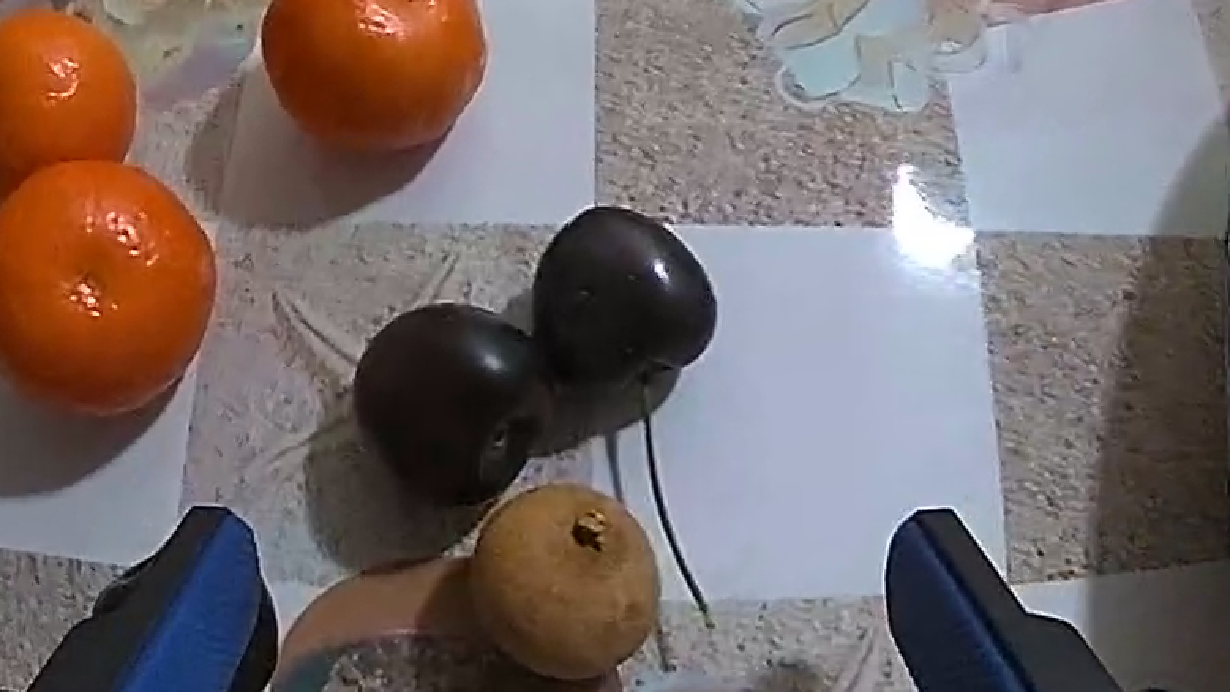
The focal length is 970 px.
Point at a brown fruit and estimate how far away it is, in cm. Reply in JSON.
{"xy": [564, 564], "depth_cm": 12.0}
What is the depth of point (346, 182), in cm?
16.7
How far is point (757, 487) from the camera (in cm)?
14.5
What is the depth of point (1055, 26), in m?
0.17
